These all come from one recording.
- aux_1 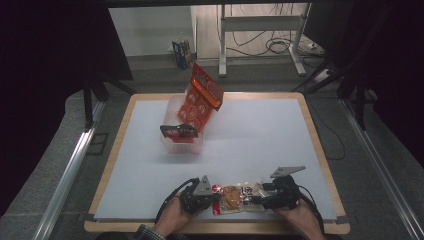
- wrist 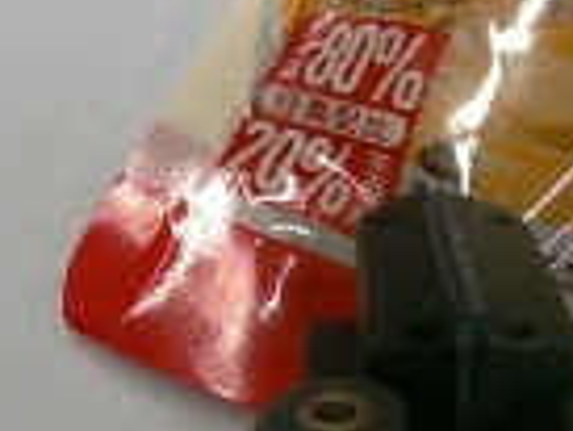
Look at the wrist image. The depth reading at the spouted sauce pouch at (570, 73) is 112 millimeters.
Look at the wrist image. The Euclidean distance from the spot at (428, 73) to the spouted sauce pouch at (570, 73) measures 18 millimeters.
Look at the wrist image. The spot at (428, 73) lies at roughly 117 millimeters from the camera.
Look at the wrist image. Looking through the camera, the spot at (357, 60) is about 120 millimeters away.
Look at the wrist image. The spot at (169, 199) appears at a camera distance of 121 millimeters.
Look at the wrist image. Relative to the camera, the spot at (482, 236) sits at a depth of 92 millimeters.
